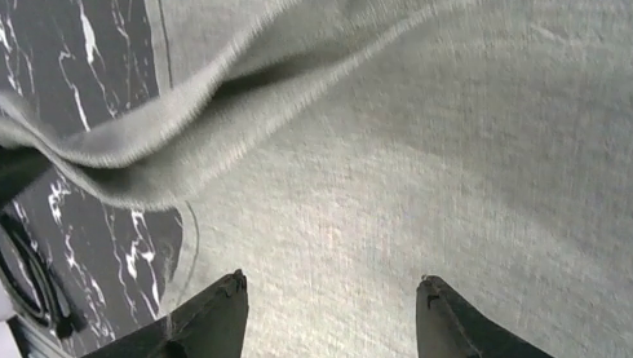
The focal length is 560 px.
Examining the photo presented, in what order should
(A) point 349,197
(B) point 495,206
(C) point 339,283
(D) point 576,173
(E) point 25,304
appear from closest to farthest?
(D) point 576,173 < (B) point 495,206 < (A) point 349,197 < (C) point 339,283 < (E) point 25,304

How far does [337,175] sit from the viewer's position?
226 mm

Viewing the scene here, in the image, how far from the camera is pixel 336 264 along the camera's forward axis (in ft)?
0.804

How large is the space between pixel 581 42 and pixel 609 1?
12 mm

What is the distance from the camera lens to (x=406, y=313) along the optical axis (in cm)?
22.6

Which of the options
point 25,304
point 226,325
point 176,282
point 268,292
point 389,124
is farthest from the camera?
point 25,304

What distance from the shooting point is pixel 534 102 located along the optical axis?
6.27 inches

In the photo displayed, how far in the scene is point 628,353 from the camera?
6.29 inches

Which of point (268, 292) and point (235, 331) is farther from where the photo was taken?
point (268, 292)

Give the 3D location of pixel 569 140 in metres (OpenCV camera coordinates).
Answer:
(0.072, -0.011, 0.155)

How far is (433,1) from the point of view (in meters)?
0.172

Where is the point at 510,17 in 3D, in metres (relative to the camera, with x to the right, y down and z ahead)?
(0.055, -0.045, 0.157)

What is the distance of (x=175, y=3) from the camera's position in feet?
0.849

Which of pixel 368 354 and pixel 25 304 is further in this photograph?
pixel 25 304

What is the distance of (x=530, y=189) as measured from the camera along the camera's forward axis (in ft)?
0.550

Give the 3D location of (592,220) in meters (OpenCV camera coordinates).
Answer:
(0.080, 0.012, 0.156)

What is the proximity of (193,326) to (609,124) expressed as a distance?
4.63 inches

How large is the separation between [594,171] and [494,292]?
59mm

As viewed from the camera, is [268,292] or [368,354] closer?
[368,354]

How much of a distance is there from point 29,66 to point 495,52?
0.339 metres

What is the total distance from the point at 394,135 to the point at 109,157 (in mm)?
94

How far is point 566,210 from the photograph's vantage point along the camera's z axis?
16.1cm
